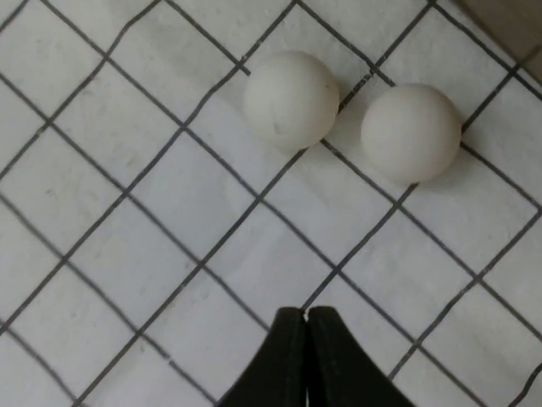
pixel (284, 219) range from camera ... 25.2 centimeters
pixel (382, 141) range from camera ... 24.3 centimeters
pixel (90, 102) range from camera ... 26.4 centimeters
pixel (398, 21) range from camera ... 27.2 centimeters
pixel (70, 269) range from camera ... 26.2 centimeters
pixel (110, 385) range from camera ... 25.8 centimeters
